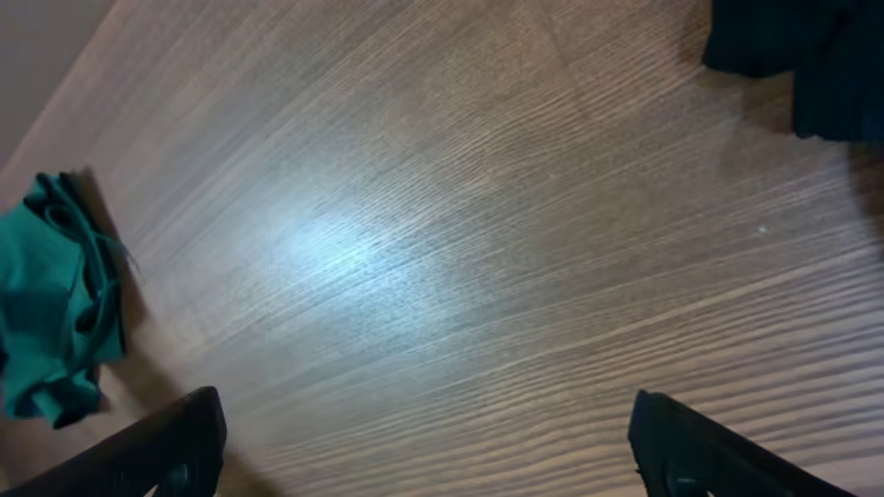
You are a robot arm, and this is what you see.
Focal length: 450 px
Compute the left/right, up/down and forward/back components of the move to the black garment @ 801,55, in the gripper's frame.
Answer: right: 167 millimetres, up: 67 millimetres and forward: 152 millimetres
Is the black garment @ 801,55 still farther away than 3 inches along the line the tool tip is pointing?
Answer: yes
